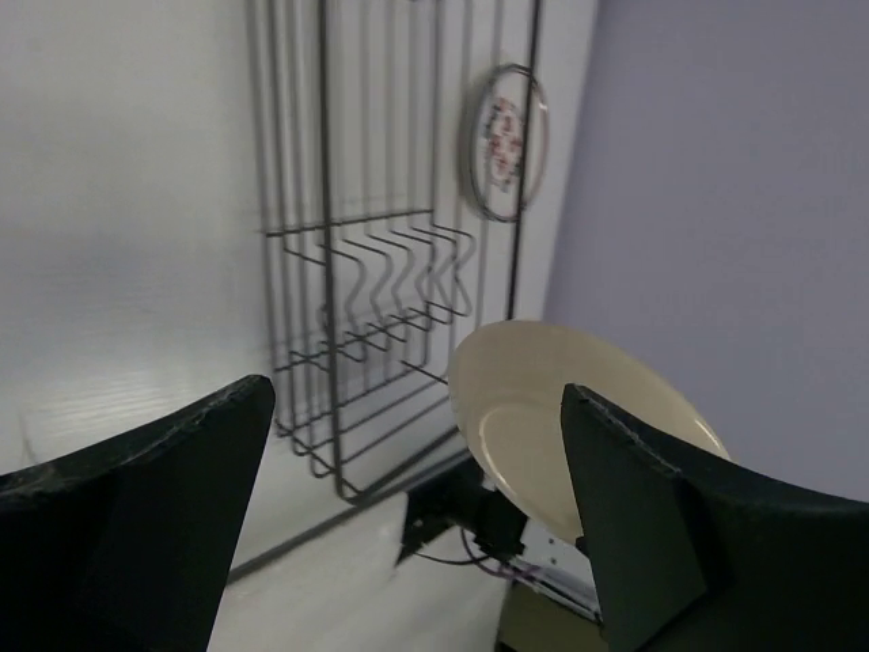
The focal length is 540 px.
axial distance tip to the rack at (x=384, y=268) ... 31cm
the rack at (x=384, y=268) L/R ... left
